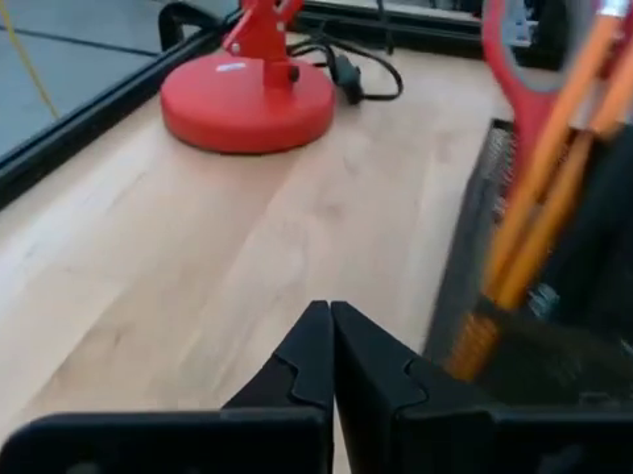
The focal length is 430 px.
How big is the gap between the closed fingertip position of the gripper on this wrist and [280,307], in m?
0.114

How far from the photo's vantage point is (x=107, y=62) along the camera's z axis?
96.14 inches

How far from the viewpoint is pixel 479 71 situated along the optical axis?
460 mm

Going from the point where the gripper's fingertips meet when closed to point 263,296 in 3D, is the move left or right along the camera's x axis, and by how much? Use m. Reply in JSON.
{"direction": "left", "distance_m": 0.031}

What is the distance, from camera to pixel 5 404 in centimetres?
17.2

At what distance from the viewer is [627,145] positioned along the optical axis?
0.450 feet

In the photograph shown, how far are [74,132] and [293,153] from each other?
0.168m

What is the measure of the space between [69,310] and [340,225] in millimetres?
161

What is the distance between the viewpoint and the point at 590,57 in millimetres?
151

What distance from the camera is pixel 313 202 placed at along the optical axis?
286 millimetres

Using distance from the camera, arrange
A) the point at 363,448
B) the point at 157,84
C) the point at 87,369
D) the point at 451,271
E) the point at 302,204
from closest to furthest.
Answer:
1. the point at 363,448
2. the point at 87,369
3. the point at 451,271
4. the point at 302,204
5. the point at 157,84

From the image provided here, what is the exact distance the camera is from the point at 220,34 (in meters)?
0.460

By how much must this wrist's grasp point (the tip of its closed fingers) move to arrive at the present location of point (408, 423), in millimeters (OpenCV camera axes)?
(9, 3, -55)

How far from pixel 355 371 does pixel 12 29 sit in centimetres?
367.1

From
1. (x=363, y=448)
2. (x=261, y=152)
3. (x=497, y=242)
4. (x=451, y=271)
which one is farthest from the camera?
(x=261, y=152)

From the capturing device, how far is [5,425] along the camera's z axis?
16.6 cm

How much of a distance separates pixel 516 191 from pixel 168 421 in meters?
0.156

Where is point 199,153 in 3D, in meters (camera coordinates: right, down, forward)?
(-0.089, -0.064, 0.321)

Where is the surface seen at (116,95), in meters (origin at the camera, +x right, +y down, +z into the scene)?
(-0.171, -0.121, 0.352)

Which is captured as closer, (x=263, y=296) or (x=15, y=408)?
(x=15, y=408)

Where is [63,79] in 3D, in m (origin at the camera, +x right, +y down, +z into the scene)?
(-1.395, -0.871, 2.254)

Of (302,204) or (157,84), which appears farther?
(157,84)

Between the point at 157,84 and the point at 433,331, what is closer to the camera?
the point at 433,331

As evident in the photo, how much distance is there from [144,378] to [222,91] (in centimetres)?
23.5

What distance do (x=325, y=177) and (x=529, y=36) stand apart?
331 mm

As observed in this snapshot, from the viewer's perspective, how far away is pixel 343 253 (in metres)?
0.253

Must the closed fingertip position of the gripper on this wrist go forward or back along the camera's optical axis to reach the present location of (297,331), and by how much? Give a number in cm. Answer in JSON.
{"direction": "back", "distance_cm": 2.3}
